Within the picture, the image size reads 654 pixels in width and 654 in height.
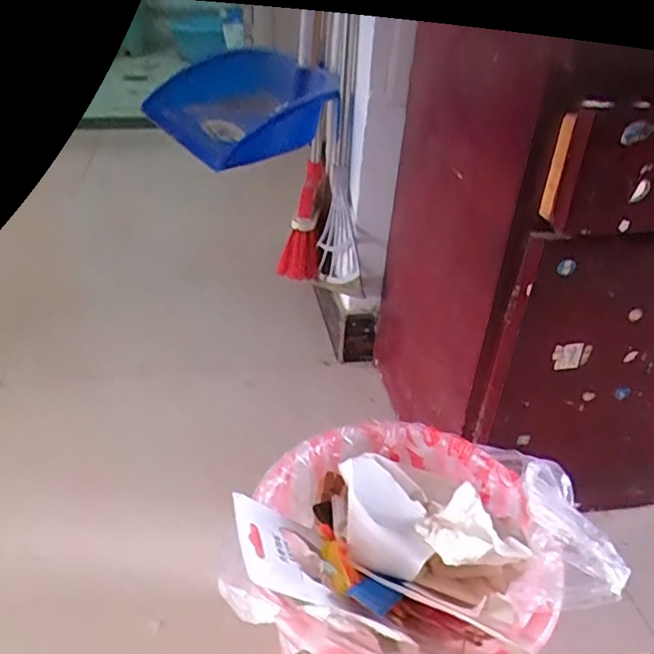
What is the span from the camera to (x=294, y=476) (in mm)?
536

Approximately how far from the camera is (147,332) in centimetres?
106.8

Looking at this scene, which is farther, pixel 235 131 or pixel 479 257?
pixel 235 131

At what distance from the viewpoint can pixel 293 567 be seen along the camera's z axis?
44.3 centimetres

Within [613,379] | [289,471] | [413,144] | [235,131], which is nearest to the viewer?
[289,471]

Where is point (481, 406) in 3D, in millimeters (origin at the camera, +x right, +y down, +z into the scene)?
(172, 88, 677)

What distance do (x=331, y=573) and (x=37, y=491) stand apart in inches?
19.61

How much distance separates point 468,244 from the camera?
62.2cm

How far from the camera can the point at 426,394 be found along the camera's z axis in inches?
31.35

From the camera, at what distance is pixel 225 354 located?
1.025 m

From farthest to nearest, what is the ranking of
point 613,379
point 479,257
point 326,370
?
point 326,370
point 613,379
point 479,257

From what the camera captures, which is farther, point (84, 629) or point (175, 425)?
point (175, 425)

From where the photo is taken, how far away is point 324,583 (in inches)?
17.75

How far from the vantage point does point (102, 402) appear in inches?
36.61

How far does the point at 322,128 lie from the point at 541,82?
1.951 ft

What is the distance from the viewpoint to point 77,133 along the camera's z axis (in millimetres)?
2206

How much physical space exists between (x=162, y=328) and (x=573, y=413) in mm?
693

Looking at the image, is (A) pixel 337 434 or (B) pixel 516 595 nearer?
(B) pixel 516 595

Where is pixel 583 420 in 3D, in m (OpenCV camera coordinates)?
(0.290, 0.106, 0.688)

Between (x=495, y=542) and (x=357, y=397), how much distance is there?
55.9 centimetres

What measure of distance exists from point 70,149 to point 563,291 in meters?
2.118

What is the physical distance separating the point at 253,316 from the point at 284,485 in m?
0.600

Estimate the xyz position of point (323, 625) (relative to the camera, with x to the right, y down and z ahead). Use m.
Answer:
(-0.002, 0.202, 0.413)
